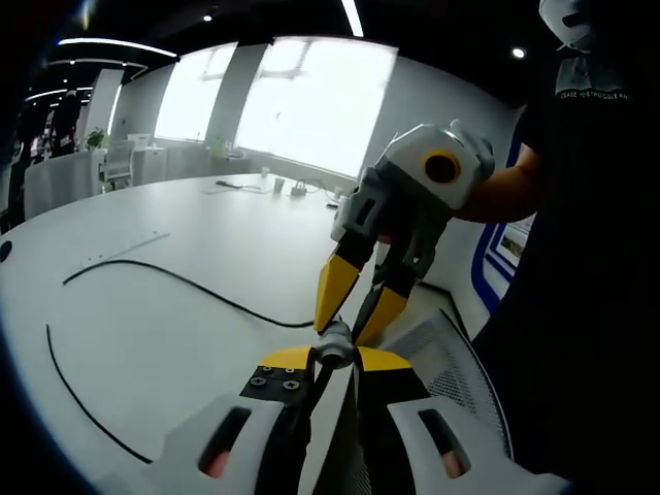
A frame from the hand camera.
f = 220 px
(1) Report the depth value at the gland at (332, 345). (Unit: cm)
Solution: 11.1 centimetres
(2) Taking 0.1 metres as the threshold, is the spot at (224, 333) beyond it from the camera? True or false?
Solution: true
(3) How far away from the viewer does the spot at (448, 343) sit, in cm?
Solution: 22.7 centimetres
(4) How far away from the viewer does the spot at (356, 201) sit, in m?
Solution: 0.162 metres
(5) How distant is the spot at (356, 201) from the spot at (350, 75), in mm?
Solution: 2738 millimetres
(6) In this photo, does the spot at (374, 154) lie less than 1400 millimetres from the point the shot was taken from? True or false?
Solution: false
